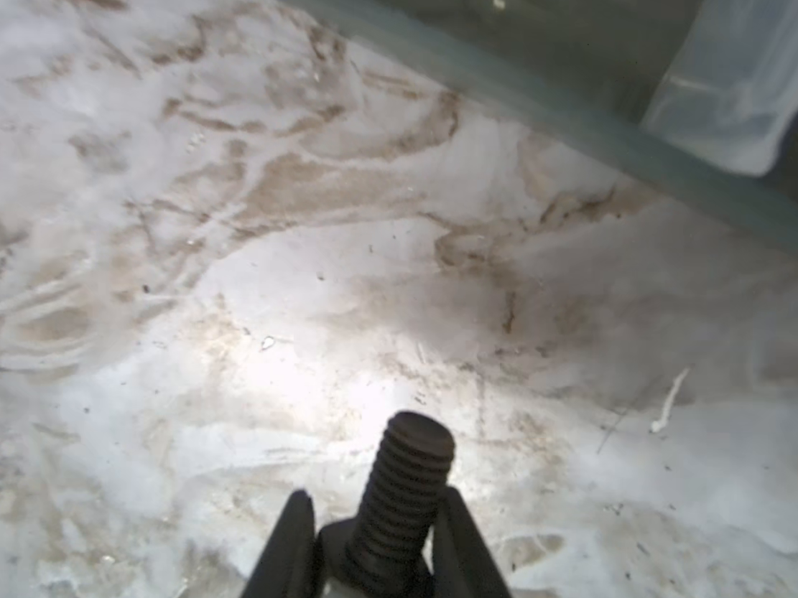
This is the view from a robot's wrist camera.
the black screw width across (cm):
1.3
